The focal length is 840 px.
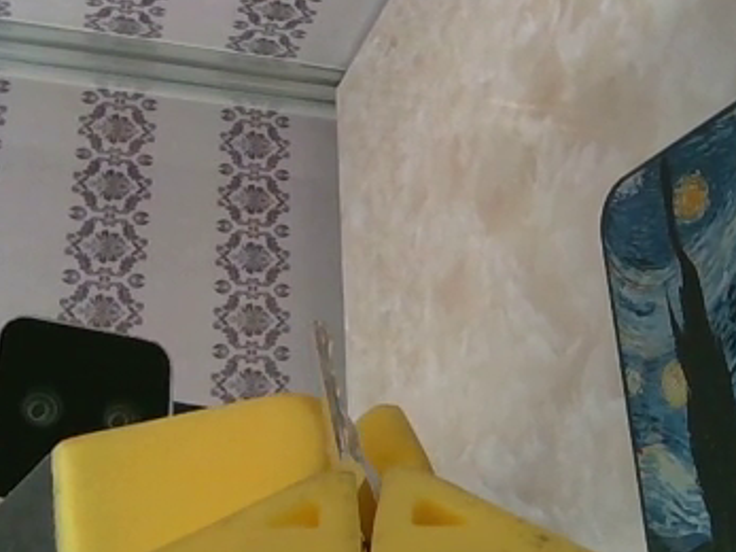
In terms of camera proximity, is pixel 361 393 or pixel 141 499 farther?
pixel 361 393

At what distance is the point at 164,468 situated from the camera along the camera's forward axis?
4.32 inches

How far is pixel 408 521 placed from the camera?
8.2 cm

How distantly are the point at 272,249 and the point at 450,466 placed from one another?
34.7 cm

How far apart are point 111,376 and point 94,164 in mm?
611

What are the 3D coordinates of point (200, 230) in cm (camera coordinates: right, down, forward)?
(-15.7, -4.4, 78.1)

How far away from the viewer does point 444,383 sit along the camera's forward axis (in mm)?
527

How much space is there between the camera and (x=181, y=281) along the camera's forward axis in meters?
0.76

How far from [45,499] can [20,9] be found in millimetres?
729

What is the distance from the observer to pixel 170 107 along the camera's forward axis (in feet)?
2.65

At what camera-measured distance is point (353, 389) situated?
695 mm

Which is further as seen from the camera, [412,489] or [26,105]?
[26,105]

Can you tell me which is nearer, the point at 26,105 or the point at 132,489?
the point at 132,489

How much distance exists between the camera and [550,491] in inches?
16.00

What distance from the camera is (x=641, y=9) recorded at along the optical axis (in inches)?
13.86

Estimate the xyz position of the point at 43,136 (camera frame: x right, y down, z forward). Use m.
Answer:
(-0.299, -0.128, 0.757)

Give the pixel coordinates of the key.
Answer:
[327,381]

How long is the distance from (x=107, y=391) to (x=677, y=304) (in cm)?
14.2
